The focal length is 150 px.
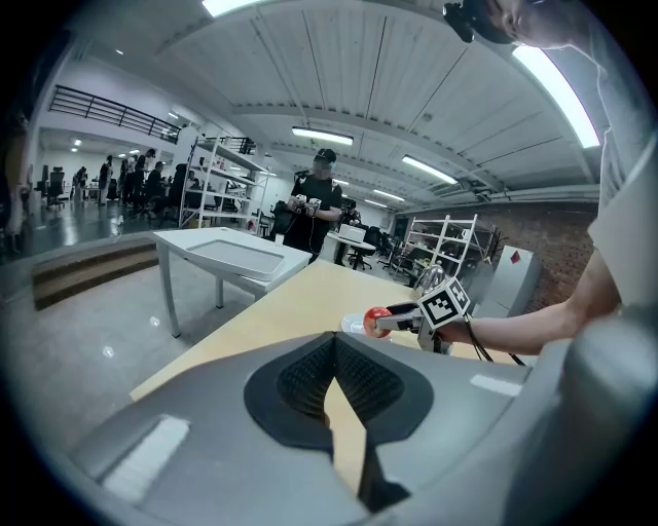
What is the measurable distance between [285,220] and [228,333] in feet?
8.58

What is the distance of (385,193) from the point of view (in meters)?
4.67

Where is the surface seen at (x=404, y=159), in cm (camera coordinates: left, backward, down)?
(-134.3, -240.6, -181.1)

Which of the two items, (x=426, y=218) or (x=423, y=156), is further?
(x=426, y=218)

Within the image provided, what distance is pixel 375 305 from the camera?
586 mm

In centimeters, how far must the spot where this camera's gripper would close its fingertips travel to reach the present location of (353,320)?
36.2

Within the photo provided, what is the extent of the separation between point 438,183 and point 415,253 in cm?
197.1

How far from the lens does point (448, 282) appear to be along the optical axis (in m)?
0.25

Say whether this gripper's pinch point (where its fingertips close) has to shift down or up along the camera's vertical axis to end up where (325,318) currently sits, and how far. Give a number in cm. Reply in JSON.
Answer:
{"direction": "down", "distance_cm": 12.2}

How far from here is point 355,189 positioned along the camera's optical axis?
489.6cm

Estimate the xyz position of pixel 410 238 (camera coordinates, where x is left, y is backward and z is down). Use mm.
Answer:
(-2493, -4531, -610)

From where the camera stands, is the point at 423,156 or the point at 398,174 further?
the point at 398,174

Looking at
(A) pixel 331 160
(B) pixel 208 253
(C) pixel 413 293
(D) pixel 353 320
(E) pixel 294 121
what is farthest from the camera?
(E) pixel 294 121

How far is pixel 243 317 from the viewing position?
0.33 meters

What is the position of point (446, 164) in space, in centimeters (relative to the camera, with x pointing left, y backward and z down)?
(-238.9, -247.7, -193.9)

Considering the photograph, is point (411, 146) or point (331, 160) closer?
point (331, 160)

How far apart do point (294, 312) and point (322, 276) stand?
0.33 m

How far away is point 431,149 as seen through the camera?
79.54 inches

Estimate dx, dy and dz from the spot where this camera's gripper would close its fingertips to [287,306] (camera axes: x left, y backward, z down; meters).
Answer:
(0.137, -0.324, 0.089)

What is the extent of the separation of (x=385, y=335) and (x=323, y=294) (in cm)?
27.7

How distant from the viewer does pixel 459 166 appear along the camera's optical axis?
205.4 centimetres

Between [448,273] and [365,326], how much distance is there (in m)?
4.21

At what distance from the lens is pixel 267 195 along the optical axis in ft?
16.95

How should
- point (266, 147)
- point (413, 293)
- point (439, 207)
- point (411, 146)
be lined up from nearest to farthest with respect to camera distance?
point (413, 293) → point (411, 146) → point (266, 147) → point (439, 207)

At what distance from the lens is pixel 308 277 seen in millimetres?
675

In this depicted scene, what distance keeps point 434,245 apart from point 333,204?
397.6 cm

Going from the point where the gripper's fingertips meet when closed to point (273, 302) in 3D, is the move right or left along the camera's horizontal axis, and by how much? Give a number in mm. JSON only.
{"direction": "left", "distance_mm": 177}
